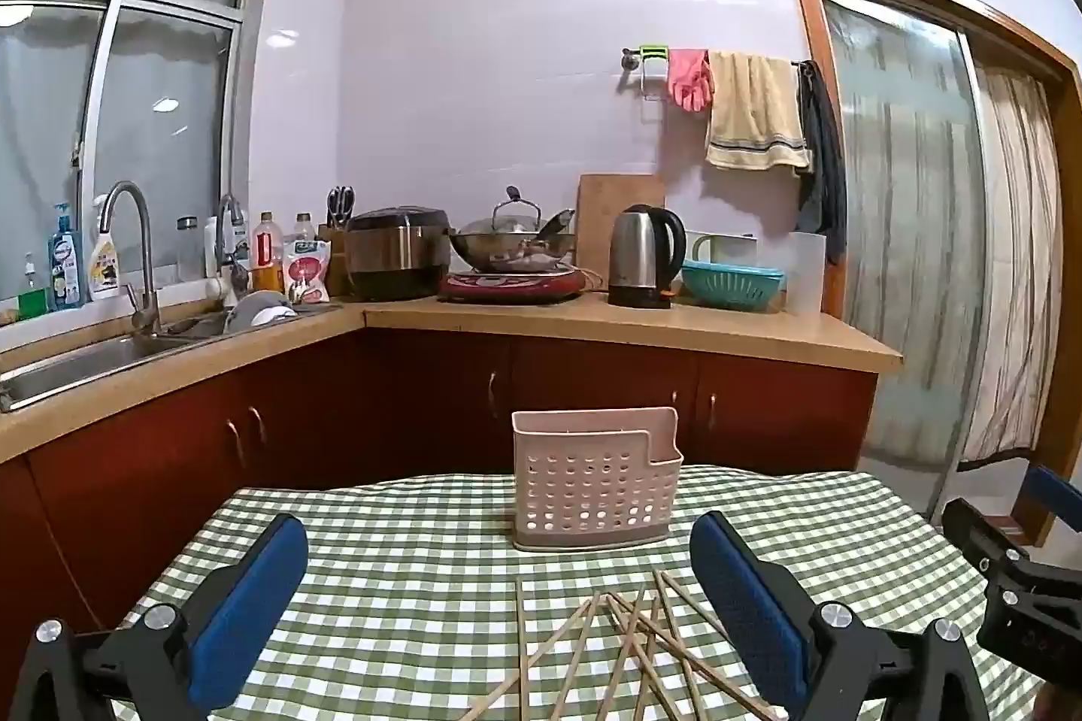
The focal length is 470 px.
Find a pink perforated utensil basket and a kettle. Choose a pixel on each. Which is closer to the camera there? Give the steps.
Pink perforated utensil basket: pixel (598, 474), depth ~ 46.1 cm
Kettle: pixel (648, 243), depth ~ 94.2 cm
Comparison: 46.1 < 94.2
Closer to the camera: pink perforated utensil basket
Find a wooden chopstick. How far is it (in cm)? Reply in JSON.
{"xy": [481, 705], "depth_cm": 29.2}
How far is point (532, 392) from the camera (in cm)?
91.6
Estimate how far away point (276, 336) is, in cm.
77.0
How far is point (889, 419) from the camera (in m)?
1.25
